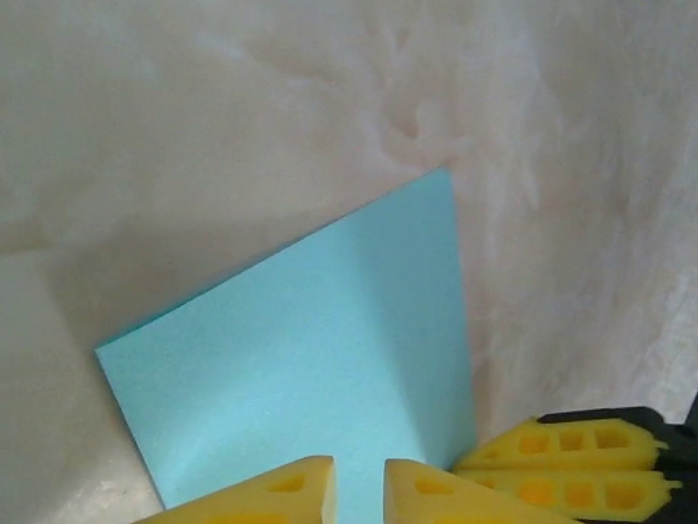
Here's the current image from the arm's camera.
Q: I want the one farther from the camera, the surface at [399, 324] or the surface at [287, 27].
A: surface at [399, 324]
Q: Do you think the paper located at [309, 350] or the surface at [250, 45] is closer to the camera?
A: surface at [250, 45]
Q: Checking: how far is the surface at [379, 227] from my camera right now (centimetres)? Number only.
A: 13.3
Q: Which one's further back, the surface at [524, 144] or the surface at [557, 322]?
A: surface at [557, 322]
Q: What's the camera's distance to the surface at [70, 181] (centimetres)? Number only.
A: 8.3
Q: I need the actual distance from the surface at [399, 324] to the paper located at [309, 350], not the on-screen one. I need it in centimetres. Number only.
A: 3.1
